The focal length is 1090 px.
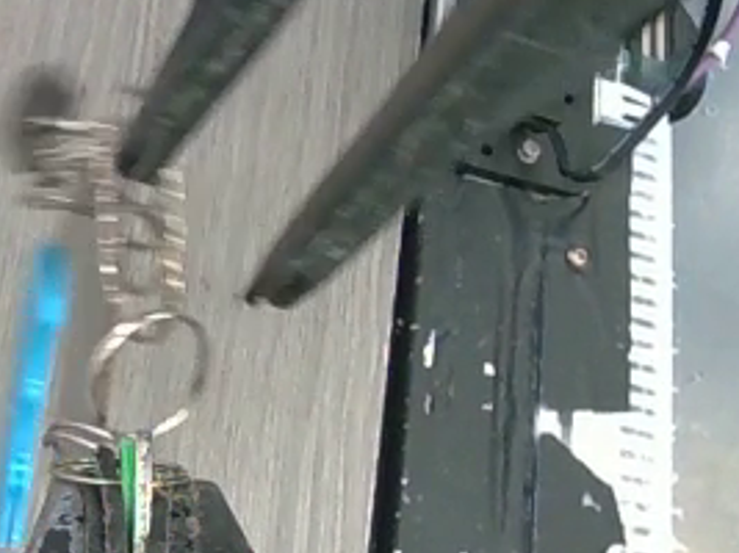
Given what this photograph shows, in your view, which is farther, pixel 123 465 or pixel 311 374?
pixel 311 374

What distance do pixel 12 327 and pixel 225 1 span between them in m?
0.319

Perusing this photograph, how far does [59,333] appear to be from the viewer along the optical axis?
420 millimetres

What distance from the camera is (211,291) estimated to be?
0.452 metres

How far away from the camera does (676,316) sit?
0.540 meters

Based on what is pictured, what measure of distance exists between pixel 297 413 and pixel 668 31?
29.4 cm

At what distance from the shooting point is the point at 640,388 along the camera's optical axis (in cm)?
51.7

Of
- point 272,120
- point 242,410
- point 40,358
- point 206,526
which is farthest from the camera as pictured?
point 272,120

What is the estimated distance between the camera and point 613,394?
510 mm

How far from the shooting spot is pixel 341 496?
0.443 metres

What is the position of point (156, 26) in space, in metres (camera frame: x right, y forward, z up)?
(-0.096, 0.489, 0.112)

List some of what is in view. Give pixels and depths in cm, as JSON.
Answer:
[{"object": "key", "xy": [128, 479], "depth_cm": 13.0}]

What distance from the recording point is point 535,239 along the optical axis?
0.524m

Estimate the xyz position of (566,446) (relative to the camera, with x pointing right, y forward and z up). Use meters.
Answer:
(0.083, 0.491, -0.075)

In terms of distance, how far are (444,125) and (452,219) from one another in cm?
38.6

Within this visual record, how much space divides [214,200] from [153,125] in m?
0.343

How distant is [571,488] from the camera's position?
0.484 meters

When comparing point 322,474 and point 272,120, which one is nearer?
point 322,474
